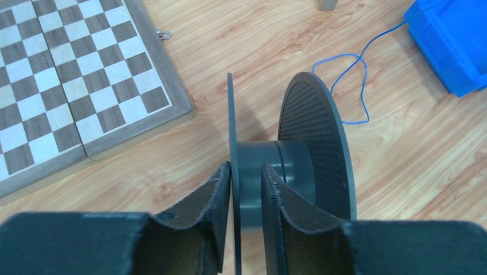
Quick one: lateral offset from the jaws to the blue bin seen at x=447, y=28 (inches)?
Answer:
right: 10.9 in
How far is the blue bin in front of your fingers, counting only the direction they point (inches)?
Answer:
~10.0 in
